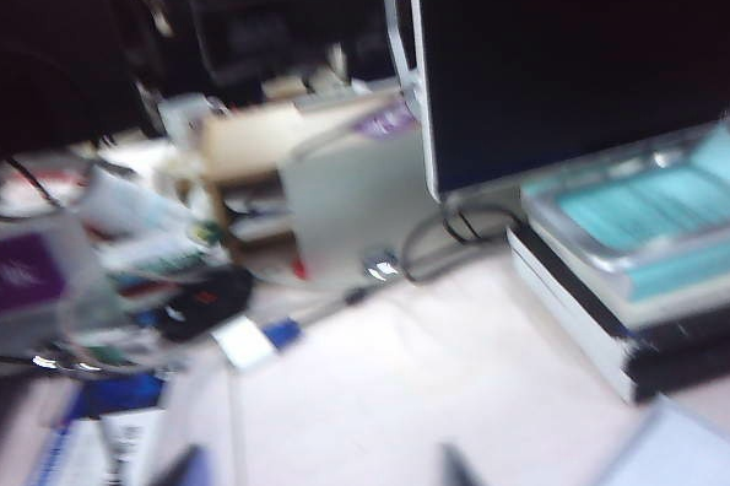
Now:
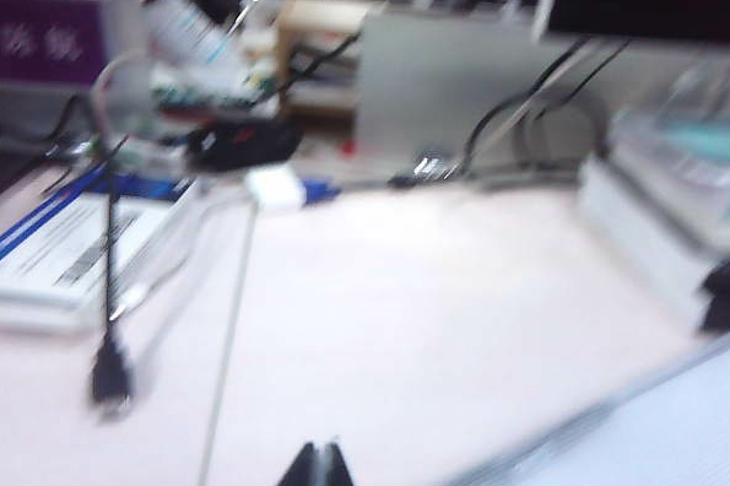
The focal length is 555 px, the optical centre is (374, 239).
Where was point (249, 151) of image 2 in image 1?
[214, 308]
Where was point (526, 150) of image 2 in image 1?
[456, 234]
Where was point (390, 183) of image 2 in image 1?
[346, 301]
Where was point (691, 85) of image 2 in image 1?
hidden
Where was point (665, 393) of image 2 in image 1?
[611, 480]
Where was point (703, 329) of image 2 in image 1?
[635, 400]
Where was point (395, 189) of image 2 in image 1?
[352, 304]
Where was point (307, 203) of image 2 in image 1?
[278, 349]
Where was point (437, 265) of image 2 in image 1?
[404, 388]
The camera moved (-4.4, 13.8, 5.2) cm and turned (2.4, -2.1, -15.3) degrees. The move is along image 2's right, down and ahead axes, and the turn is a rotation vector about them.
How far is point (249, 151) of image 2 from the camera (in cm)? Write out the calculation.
Match in image 1: (214, 308)
Lens distortion: small
Without the rotation = (214, 308) rotated by (-2.4, 2.1, 15.3) degrees = (219, 289)
Disparity in y = 289 - 151 = 138 px
Pixels from centre = 289 - 239 = 50 px
Depth = (focal length * move down - pixels from centre * move ahead) / disparity = (555 * 13.8 - 50 * 5.2) / 138 = (7659 - 260) / 138 = 7399 / 138 = 53.6 cm
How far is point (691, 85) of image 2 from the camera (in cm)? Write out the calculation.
Match in image 1: hidden, so can't triangulate
Estimated depth ~ 53.1 cm
